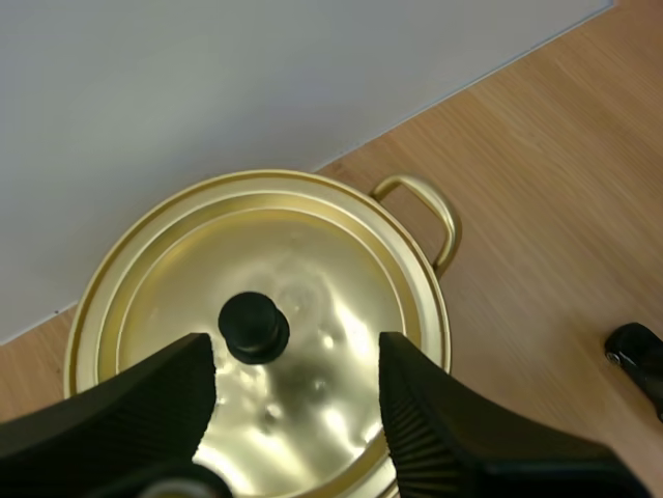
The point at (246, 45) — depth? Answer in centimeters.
17.6
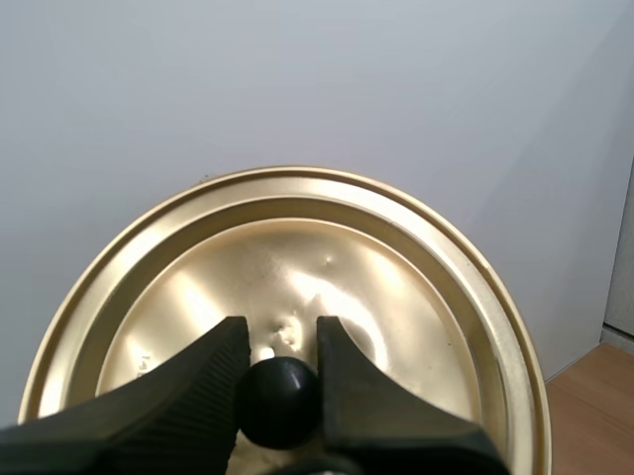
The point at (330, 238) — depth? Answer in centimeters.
15.1
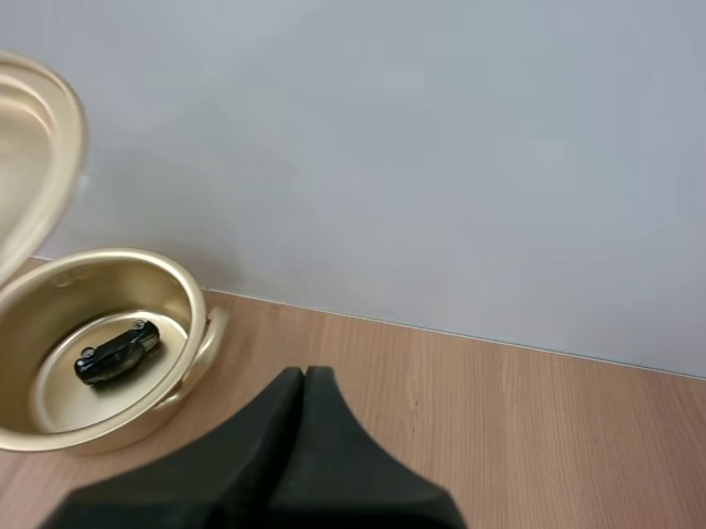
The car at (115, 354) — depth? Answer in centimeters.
33.7
